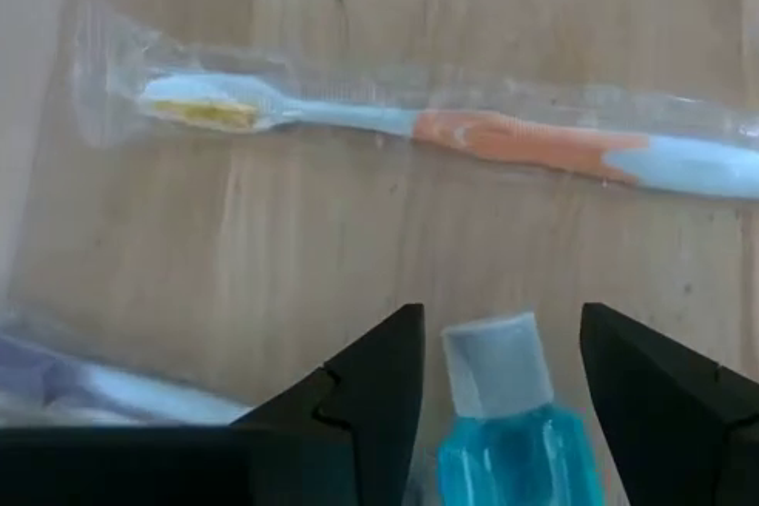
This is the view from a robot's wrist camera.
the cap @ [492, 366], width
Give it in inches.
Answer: 0.9 in
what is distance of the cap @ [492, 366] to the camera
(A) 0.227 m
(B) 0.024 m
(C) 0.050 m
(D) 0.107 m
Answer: D
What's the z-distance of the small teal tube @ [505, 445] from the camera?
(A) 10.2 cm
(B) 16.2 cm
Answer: A
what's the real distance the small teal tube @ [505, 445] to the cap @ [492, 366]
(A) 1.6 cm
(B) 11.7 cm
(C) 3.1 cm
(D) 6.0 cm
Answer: A
